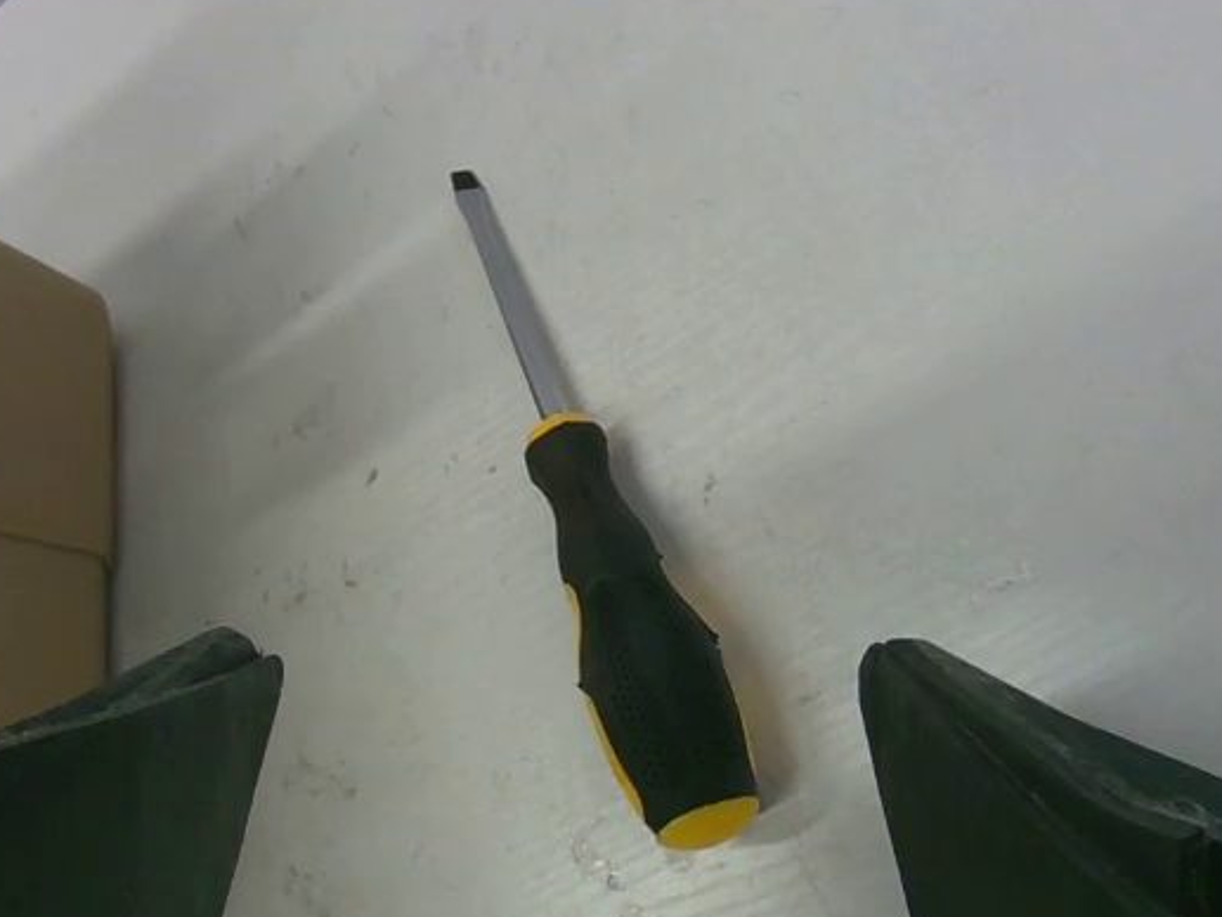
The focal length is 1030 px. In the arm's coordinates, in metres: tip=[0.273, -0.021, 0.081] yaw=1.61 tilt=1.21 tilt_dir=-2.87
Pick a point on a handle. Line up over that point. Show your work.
Handle: pixel (641, 655)
Going straight down, the gripper lands at: (726, 699)
Gap right in the image: about -0.015 m
Gap up in the image: about 0.010 m
Image right, in the arm's axes = (cos(yaw), sin(yaw)) = (cos(1.61), sin(1.61)) = (-0.039, 0.999)
Image up, in the arm's axes = (-sin(yaw), cos(yaw)) = (-0.999, -0.039)
Move = gap right * image right + gap up * image up = -0.015 * (-0.039, 0.999) + 0.010 * (-0.999, -0.039) = (-0.009, -0.015) m
Goal = tip + move = (0.273, -0.021) + (-0.009, -0.015) = (0.264, -0.036) m
Distance to move = sqrt((-0.009)^2 + (-0.015)^2) = 0.017 m
Lined up before the move (within 0.02 m)? 0.017 < 0.02, so yes
